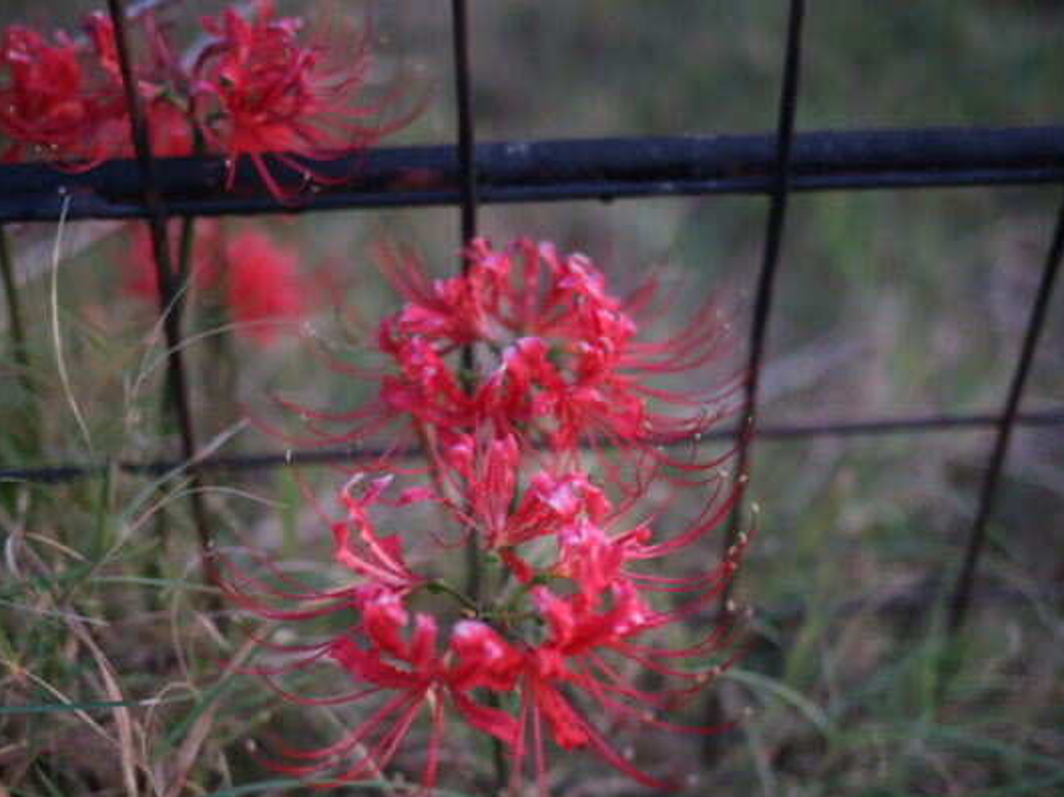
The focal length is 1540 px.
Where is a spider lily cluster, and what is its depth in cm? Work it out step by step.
Pixel: (526, 516)
Endpoints: (374, 773), (643, 288)
Apparent size = sqrt((643 - 374)**2 + (773 - 288)**2) = 555 px
Actual size ~ 19.4 cm
Depth = focal length * actual size / apparent size = 1540 * 19.4 / 555 = 53.8 cm
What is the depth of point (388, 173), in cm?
61.1
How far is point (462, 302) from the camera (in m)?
0.54
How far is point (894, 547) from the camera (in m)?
0.98
